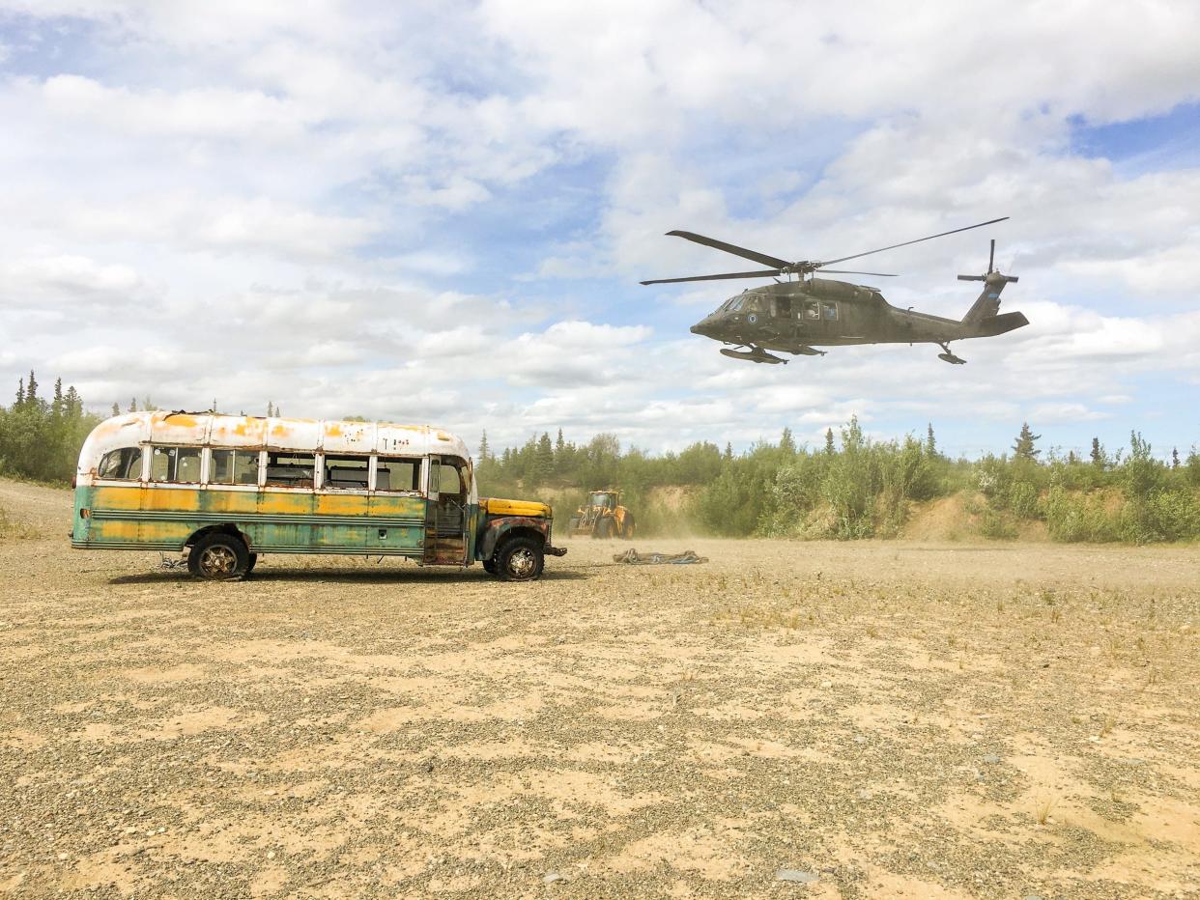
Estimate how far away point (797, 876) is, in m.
4.395
